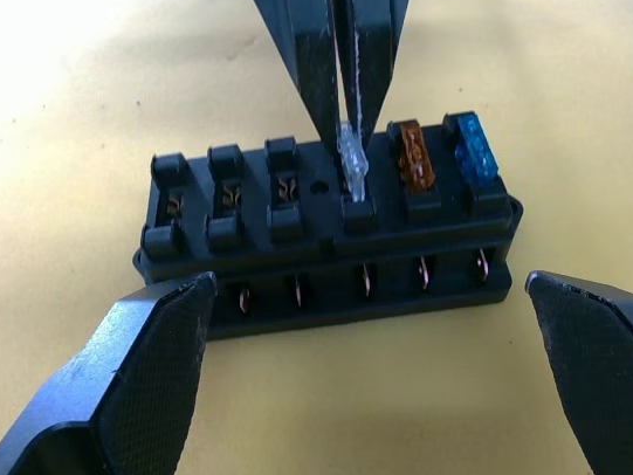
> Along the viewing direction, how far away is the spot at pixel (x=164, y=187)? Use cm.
Roughly 12.7 centimeters.
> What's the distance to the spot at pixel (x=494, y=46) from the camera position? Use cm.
Roughly 18.6 centimeters.
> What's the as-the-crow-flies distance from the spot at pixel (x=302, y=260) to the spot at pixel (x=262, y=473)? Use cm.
Roughly 5.0 centimeters.
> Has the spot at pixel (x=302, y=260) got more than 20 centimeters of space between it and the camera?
No.
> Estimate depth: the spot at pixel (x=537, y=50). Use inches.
Roughly 7.2 inches.
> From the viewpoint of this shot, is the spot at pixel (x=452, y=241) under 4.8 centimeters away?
No.
